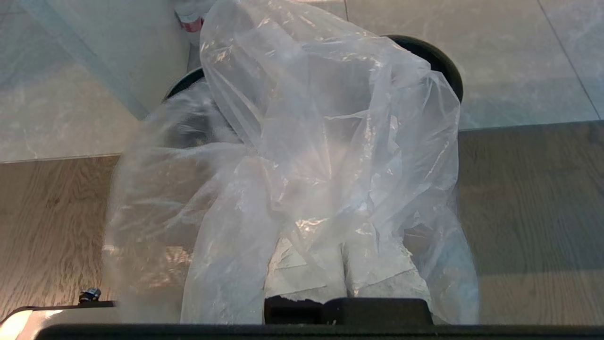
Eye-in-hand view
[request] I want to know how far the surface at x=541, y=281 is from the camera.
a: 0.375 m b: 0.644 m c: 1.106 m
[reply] b: 0.644 m
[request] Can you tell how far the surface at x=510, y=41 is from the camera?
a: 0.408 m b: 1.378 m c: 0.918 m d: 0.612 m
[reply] c: 0.918 m
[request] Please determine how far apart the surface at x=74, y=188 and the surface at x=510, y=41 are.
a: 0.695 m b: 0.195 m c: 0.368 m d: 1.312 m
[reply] d: 1.312 m
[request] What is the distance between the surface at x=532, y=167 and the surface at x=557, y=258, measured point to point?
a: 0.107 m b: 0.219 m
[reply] b: 0.219 m
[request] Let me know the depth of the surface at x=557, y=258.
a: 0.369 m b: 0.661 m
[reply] b: 0.661 m
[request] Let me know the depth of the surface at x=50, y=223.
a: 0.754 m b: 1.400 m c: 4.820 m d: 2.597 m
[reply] a: 0.754 m
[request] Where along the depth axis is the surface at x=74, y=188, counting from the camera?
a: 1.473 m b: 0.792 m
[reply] b: 0.792 m
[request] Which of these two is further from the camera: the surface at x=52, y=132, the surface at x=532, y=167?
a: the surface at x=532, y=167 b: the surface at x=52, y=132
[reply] b: the surface at x=52, y=132
